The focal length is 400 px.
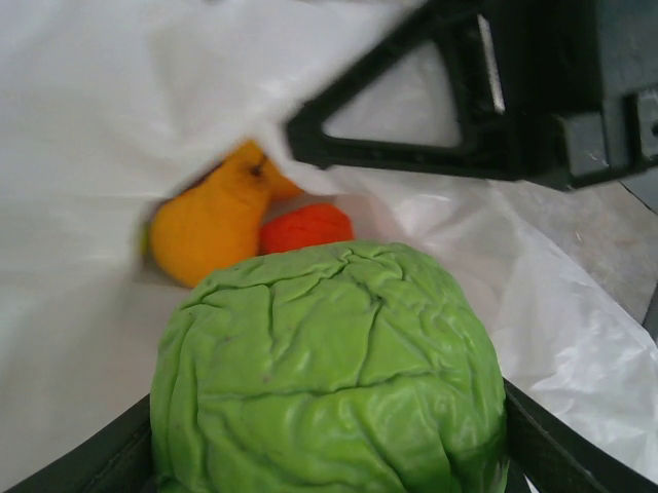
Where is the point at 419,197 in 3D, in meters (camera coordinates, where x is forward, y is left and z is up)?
(0.150, -0.034, 0.019)

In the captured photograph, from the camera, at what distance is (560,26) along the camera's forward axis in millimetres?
102

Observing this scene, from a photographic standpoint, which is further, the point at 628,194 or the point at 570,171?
the point at 628,194

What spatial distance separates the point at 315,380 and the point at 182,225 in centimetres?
18.9

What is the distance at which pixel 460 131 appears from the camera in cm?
13.7

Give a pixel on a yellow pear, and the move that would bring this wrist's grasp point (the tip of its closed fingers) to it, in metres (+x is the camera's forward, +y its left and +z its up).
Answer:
(212, 221), offset (0.133, 0.067, 0.048)

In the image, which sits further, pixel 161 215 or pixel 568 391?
pixel 568 391

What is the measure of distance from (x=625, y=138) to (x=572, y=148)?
0.012 meters

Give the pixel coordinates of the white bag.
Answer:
(93, 123)

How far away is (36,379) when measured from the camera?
8.87 inches

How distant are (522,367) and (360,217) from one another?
0.582ft

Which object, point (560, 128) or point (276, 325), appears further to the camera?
point (560, 128)

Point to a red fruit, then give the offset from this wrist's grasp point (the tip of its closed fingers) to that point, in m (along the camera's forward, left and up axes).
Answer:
[305, 226], offset (0.159, 0.015, 0.047)

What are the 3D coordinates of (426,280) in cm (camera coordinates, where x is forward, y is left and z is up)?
(8.0, -1.9, -0.6)

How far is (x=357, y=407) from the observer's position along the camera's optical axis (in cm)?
6.2

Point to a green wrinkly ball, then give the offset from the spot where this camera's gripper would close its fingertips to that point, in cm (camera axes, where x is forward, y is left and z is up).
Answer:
[329, 359], offset (-2.8, 0.1, 1.4)

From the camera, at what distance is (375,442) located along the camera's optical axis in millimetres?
61

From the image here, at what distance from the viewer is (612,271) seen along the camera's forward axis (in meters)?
0.403

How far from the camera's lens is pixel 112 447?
0.197 feet

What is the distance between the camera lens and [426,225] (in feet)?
0.504

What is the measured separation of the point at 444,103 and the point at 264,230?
0.153 meters
